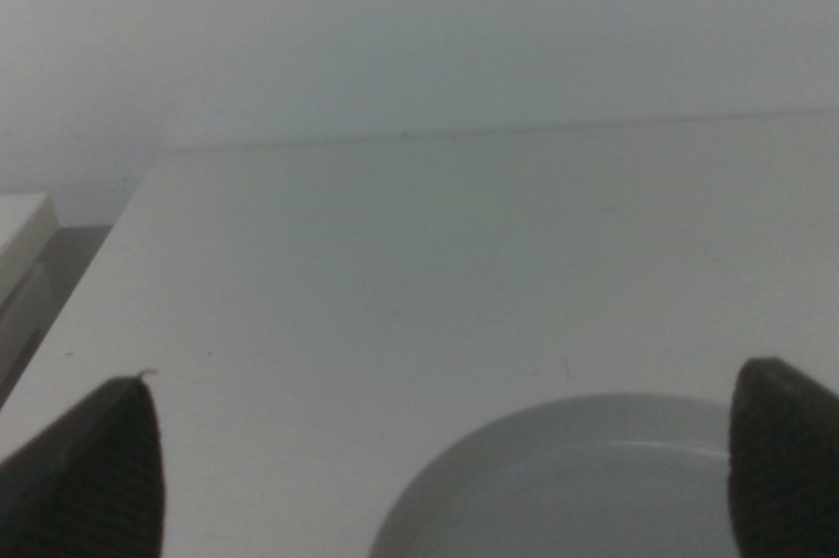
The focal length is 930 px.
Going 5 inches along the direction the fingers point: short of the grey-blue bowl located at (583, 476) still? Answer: Yep
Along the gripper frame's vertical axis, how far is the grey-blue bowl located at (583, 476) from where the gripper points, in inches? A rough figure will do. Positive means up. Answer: -6
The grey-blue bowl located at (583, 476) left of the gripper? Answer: Nope
